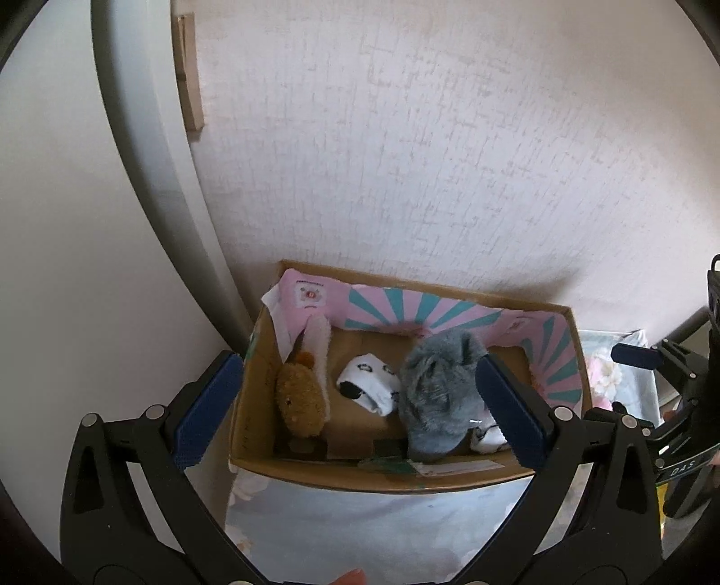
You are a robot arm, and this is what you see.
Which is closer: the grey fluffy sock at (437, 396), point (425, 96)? Point (425, 96)
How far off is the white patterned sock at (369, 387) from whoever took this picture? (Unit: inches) 10.3 in
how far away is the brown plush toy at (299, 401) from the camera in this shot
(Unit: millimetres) 228 mm
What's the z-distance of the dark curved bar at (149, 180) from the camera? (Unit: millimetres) 141 mm
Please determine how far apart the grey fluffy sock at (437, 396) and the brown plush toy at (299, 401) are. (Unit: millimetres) 118 mm
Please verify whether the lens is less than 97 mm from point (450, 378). No
